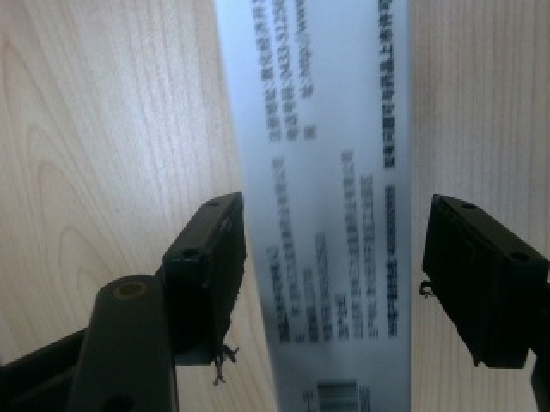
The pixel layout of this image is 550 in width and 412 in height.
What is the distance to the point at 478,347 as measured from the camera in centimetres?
7.4

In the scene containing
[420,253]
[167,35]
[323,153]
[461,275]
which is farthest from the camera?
[420,253]

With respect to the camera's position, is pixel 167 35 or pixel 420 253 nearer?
pixel 167 35

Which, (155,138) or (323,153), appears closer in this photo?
(323,153)

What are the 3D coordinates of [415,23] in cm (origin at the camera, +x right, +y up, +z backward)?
(5.2, 6.8, -13.5)

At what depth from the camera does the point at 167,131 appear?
0.507 ft

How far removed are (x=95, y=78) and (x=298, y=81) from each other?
122 millimetres

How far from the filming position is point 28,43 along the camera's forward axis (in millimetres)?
146

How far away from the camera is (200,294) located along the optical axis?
7.2cm

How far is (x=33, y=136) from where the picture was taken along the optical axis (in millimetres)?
159

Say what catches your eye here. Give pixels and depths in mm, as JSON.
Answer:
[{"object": "table", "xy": [64, 129], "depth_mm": 157}, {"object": "carton", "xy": [322, 172], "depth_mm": 62}]

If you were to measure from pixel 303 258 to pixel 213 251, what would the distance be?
0.019 metres

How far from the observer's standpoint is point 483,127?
146mm

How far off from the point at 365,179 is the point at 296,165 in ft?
0.038

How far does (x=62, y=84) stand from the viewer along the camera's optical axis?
0.151 metres

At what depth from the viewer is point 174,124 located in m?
0.153

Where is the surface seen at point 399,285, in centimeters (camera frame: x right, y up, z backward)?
(2.3, -1.5, -6.7)

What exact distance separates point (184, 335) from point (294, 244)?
30 millimetres
